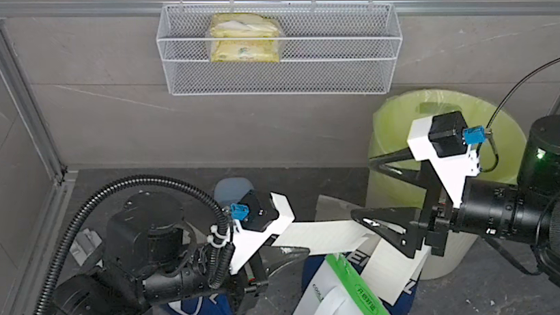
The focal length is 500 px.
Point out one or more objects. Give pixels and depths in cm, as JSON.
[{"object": "white wire mesh basket", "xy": [315, 54], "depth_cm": 90.2}, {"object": "yellow wet wipes pack", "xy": [235, 37], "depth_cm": 88.7}]
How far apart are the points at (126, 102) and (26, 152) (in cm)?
27.7
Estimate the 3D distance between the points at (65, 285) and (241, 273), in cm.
16.9
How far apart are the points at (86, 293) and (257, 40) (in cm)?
59.2
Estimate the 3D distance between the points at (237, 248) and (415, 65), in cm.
74.9
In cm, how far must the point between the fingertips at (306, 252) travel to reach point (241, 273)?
10.6
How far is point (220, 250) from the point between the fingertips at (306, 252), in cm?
11.4
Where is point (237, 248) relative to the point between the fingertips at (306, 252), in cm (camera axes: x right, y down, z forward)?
-7.5, -1.3, -10.0
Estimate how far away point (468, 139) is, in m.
0.44
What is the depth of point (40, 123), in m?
1.15
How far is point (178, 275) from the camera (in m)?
0.50
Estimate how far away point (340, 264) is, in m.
0.74
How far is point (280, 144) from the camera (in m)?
1.19
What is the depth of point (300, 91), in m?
0.96
